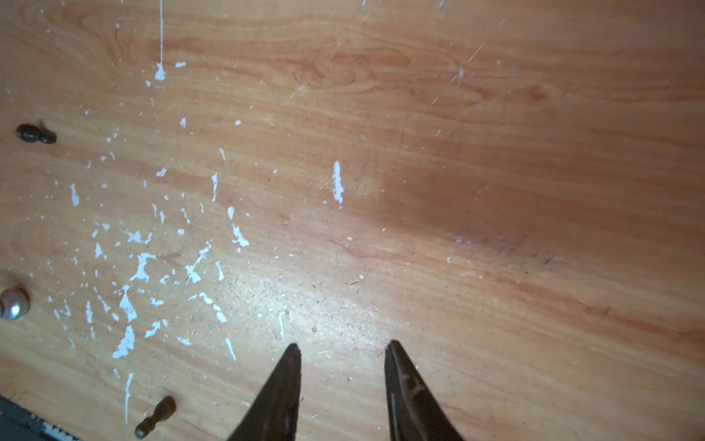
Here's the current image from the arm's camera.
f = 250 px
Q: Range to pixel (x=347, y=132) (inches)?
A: 7.0 inches.
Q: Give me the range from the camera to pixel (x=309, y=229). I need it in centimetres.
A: 18.8 centimetres, roughly.
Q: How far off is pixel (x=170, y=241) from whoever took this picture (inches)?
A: Approximately 8.5 inches.
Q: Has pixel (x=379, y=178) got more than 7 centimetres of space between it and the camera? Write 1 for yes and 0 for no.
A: 1
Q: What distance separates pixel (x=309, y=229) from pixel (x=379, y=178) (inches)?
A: That's roughly 2.5 inches.
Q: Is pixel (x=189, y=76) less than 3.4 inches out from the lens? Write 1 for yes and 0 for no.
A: 0
